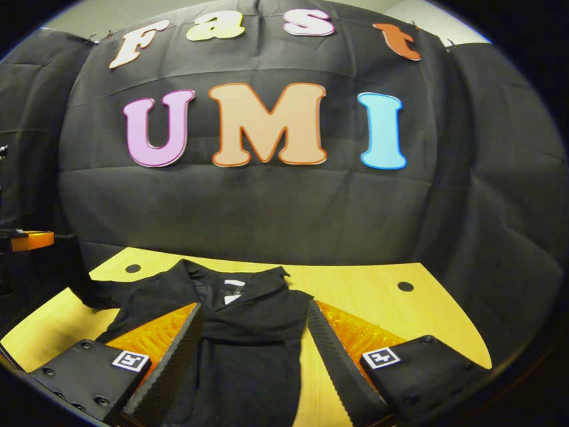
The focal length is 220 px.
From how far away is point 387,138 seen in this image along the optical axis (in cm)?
65.3

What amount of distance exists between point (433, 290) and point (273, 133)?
0.731m

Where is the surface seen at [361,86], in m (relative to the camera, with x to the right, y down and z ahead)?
(0.287, -0.502, 0.615)

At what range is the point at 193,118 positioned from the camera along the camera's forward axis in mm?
622

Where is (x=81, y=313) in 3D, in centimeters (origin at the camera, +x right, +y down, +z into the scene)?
(-45.8, 25.3, 28.2)

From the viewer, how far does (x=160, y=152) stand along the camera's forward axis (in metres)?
0.642

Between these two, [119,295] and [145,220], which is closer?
[119,295]

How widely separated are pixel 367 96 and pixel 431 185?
1.367 ft

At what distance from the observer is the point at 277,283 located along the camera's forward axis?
20.15 inches

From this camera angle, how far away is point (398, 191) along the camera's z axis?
689 mm

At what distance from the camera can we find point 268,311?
0.426m

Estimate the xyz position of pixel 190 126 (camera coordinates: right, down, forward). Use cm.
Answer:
(-29.5, -33.5, 62.8)

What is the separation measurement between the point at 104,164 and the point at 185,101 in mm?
430

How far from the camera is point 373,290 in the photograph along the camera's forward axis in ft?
1.746

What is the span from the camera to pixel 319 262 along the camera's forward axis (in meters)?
0.741

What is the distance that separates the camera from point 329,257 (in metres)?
0.738

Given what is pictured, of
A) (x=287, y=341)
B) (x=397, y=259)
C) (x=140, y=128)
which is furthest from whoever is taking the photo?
(x=397, y=259)

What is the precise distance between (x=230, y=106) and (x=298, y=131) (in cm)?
23.6

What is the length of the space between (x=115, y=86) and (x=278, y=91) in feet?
2.233

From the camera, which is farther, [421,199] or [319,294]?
[421,199]

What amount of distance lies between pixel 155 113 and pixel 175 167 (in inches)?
9.96

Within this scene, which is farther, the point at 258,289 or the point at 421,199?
the point at 421,199

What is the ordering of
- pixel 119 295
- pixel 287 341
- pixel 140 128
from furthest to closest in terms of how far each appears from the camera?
pixel 140 128
pixel 119 295
pixel 287 341
